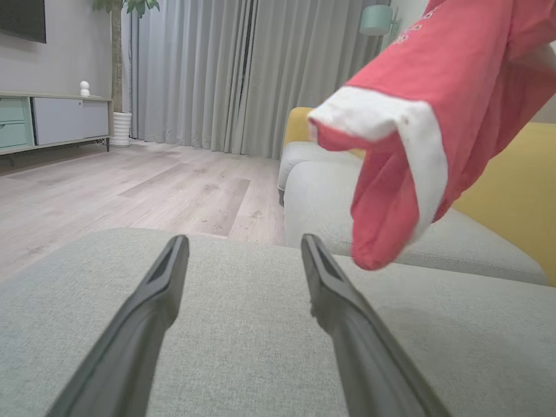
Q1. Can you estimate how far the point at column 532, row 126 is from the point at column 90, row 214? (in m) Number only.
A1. 1.76

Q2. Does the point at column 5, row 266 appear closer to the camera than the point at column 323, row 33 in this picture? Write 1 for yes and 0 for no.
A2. 1

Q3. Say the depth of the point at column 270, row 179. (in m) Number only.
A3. 2.55

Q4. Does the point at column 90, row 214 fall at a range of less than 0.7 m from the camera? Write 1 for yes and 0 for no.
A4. 0

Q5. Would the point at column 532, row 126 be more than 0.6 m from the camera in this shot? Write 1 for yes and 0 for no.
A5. 1

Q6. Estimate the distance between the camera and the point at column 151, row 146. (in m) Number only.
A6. 3.23

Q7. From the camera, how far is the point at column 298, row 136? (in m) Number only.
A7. 2.86

